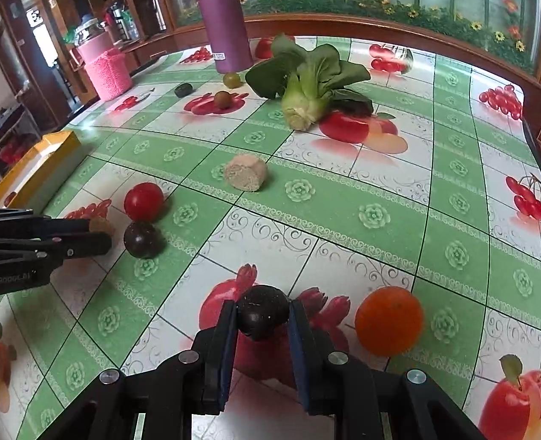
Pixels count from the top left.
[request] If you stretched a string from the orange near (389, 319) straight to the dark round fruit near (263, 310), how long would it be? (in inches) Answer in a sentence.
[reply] The distance is about 2.3 in.
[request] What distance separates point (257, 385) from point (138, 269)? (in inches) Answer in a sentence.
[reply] I get 4.5 in.
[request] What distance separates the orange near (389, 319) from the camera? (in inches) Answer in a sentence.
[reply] Its depth is about 4.1 in.
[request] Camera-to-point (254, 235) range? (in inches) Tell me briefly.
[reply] Somewhere near 6.8 in.
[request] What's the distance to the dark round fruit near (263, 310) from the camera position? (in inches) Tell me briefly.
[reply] 4.3 in from the camera.
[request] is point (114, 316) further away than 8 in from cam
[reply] Nope.
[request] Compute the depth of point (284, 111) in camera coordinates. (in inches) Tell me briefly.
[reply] 9.1 in or so.
